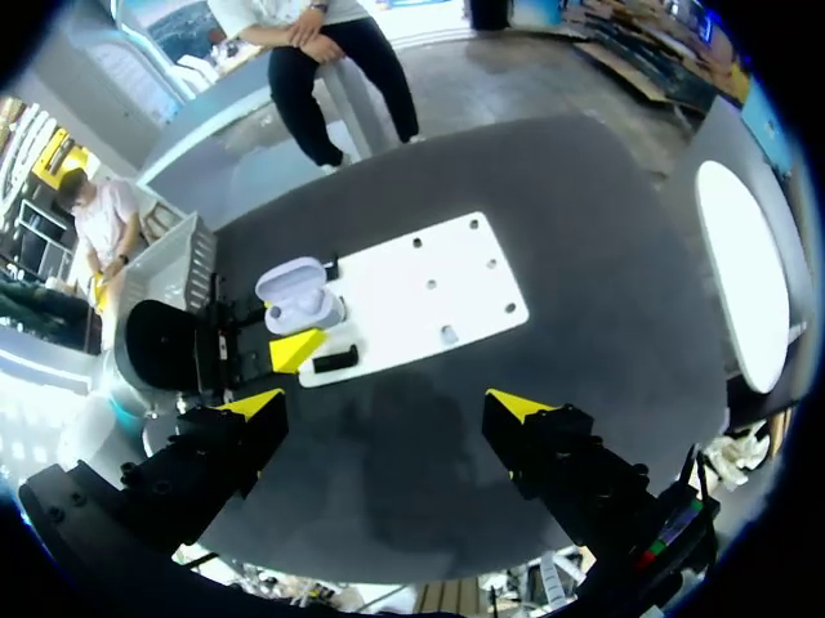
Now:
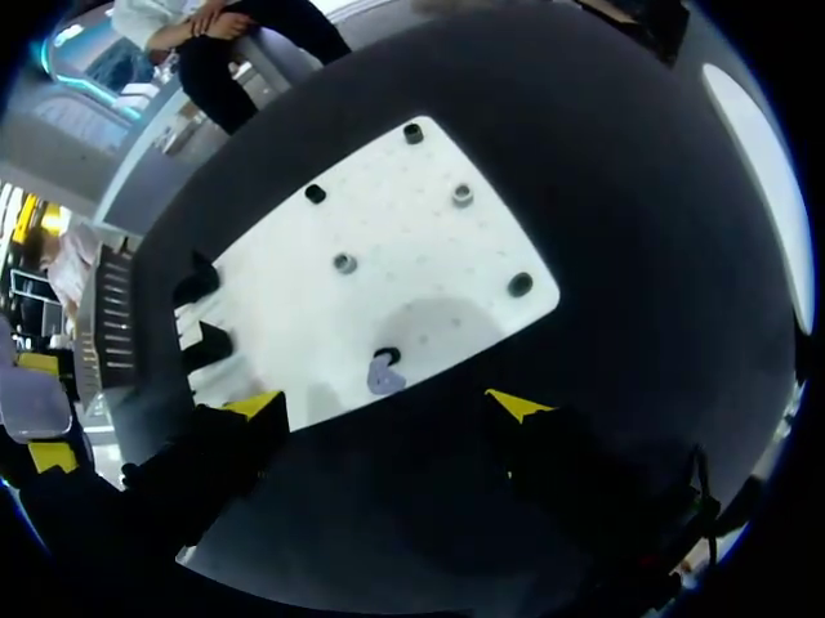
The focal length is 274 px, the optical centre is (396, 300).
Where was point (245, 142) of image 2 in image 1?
[351, 181]
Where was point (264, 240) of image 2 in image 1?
[379, 259]
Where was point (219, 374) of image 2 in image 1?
[329, 333]
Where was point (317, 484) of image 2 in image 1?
[390, 403]
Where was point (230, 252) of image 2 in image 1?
[349, 259]
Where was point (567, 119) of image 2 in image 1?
[556, 226]
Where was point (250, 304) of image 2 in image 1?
[366, 294]
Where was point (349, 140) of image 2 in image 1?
[436, 214]
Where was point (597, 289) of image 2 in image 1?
[548, 316]
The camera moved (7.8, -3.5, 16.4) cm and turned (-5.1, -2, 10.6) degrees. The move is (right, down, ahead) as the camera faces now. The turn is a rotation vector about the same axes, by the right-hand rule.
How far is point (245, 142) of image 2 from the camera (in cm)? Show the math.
Same point in image 1: (351, 181)
Lens distortion: too large to triangulate
Depth ≈ 23.7 cm
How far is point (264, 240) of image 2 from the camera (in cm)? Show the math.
Same point in image 1: (379, 259)
Lens distortion: too large to triangulate
Depth ≈ 18.9 cm
